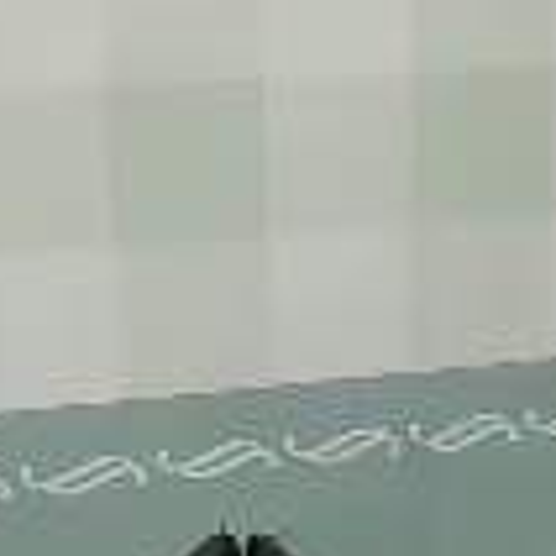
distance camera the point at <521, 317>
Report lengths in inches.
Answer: 13.4
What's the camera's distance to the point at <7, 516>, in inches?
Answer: 12.4
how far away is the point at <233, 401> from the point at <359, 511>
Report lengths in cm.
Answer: 4.8
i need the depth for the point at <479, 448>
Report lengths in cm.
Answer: 34.5
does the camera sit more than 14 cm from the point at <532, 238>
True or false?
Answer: true
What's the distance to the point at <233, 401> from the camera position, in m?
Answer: 0.325
